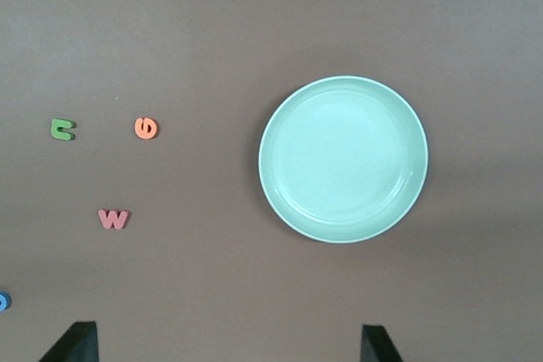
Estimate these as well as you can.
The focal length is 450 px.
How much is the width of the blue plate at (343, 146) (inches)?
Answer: About 7.7 inches across.
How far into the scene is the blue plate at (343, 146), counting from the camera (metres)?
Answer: Estimated at 0.538 metres.
